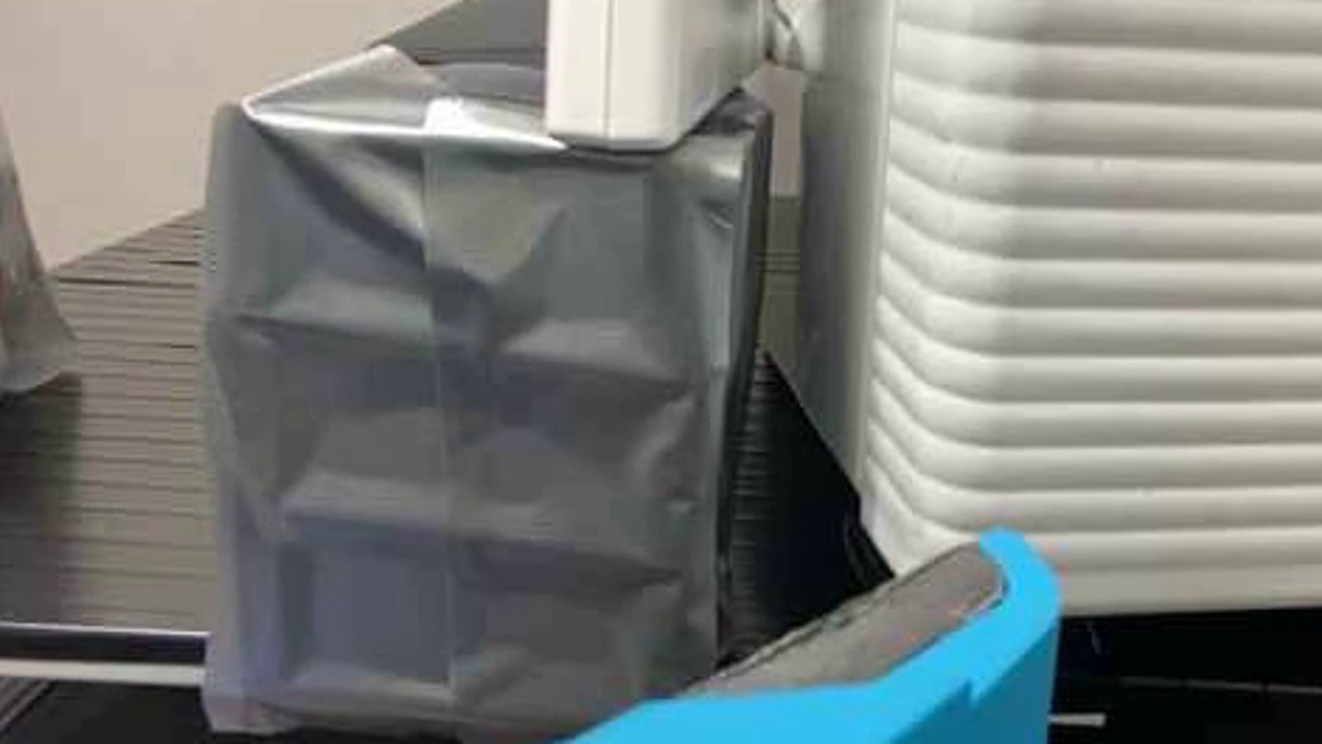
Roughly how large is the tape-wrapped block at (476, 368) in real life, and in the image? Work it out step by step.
True size ≈ 12.1 cm
Edges: (455, 731), (495, 67)
Size in the image = sqrt((495 - 455)^2 + (731 - 67)^2) = 665 px
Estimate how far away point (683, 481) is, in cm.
21.1
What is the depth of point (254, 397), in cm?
20.7
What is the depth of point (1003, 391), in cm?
18.6
